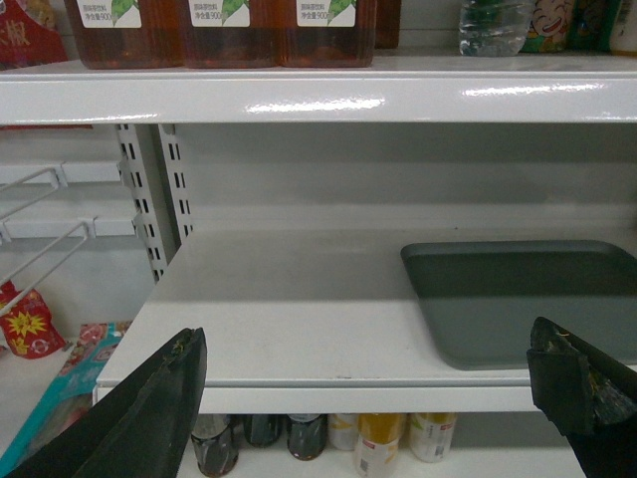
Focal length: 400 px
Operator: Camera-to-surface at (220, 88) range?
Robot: It's 25.8 centimeters away.
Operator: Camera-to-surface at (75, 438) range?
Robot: It's 6.6 centimeters away.
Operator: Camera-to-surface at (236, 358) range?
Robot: It's 44.2 centimeters away.
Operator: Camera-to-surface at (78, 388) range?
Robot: It's 64.7 centimeters away.
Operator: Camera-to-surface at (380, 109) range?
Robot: It's 26.3 centimeters away.
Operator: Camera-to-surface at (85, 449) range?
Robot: It's 6.4 centimeters away.
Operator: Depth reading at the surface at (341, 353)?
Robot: 44.6 centimeters.
